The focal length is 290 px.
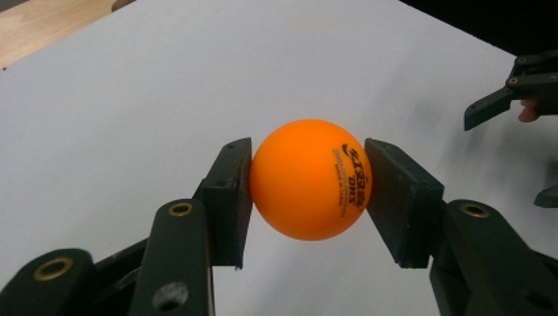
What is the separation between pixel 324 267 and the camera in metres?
0.205

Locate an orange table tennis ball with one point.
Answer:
(311, 179)

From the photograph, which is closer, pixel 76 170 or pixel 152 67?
pixel 76 170

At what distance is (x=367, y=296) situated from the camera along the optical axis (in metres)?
0.199

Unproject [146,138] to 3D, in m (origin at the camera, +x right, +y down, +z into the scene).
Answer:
(-0.109, -0.015, 0.236)

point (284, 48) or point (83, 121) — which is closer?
point (83, 121)

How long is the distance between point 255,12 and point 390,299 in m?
0.327

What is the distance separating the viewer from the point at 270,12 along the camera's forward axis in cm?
34.6

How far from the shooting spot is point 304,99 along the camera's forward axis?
284 mm

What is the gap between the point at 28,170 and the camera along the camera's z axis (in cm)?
20.9

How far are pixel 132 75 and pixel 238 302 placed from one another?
22.0 cm

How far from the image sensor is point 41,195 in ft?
0.661

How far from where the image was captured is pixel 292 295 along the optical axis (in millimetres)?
193

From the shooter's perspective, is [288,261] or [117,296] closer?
[117,296]

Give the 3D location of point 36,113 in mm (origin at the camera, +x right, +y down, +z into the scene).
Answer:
(-199, -36, 232)

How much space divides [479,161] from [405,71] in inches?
4.90

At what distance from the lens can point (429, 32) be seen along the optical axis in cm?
37.2

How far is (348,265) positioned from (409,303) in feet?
0.163
